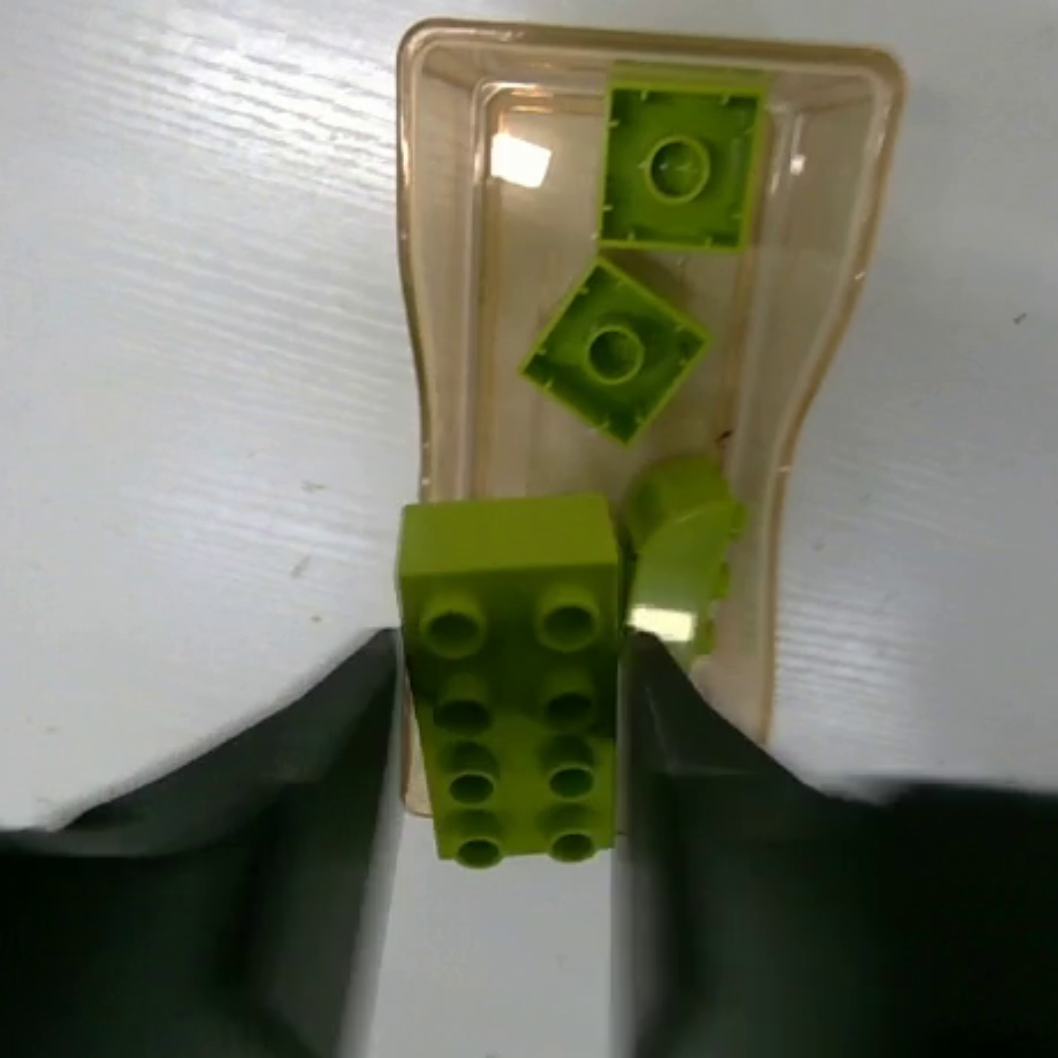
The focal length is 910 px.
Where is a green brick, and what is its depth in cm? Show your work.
Position in the image: (614, 353)
Edges: (558, 310), (673, 395)
Apparent size = √((673 - 558)² + (395 - 310)²) = 143 px
Actual size ≈ 3.2 cm
Distance from the camera = focal length · actual size / apparent size = 910 · 3.2 / 143 = 20.4 cm
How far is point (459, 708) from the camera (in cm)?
14.1
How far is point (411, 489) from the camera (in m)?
0.244
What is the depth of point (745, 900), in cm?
4.6
